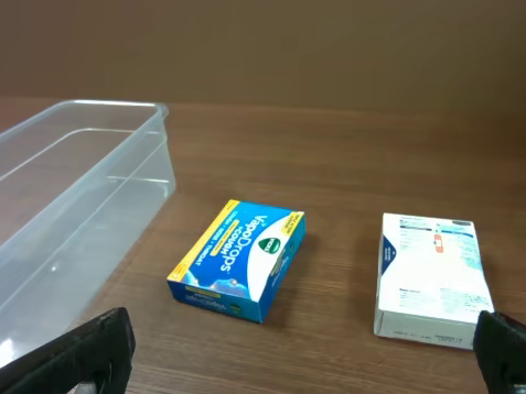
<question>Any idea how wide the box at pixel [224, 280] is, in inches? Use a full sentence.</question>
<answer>The box at pixel [224, 280] measures 3.2 inches across.</answer>
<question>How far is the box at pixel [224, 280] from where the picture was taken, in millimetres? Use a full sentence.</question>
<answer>The box at pixel [224, 280] sits 281 millimetres from the camera.</answer>
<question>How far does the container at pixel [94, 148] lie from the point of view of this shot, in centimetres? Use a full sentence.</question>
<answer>The depth of the container at pixel [94, 148] is 41.6 centimetres.</answer>
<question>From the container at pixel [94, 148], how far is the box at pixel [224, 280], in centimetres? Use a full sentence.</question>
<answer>In the real scene, the container at pixel [94, 148] and the box at pixel [224, 280] are separated by 26.1 centimetres, point to point.</answer>
